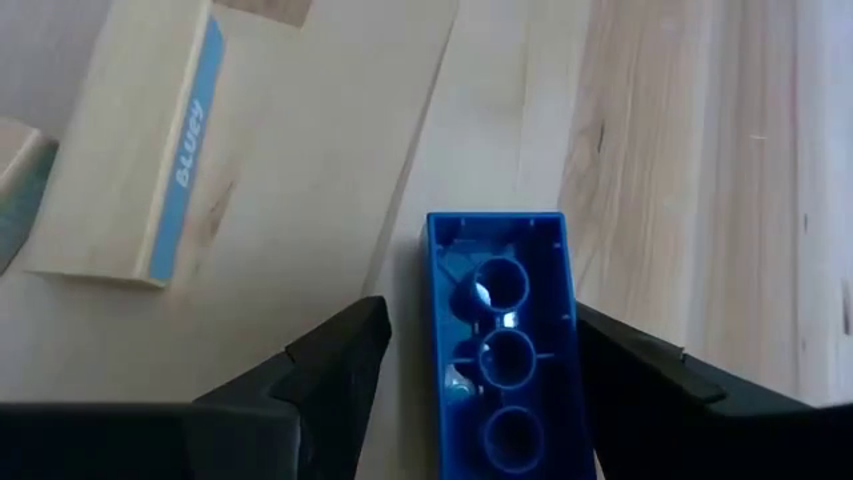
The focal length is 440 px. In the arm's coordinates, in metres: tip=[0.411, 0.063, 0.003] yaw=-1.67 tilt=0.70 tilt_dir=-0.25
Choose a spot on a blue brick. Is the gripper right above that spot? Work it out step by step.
Blue brick: pixel (503, 348)
Going straight down, the gripper lands at: (478, 319)
Error right in the picture: about 0.002 m
Error up in the picture: about -0.009 m
Picture right, in the arm's axes = (cos(yaw), sin(yaw)) = (cos(-1.67), sin(-1.67)) = (-0.099, -0.995)
Picture up, in the arm's axes = (-sin(yaw), cos(yaw)) = (0.995, -0.099)
Move = error right * picture right + error up * picture up = 0.002 * (-0.099, -0.995) + (-0.009) * (0.995, -0.099) = (-0.009, -0.001) m
Target = tip + move = (0.411, 0.063) + (-0.009, -0.001) = (0.402, 0.062) m
Distance to move = sqrt((-0.009)^2 + (-0.001)^2) = 0.009 m
Lined up (within 0.02 m)? 0.009 < 0.02, so yes
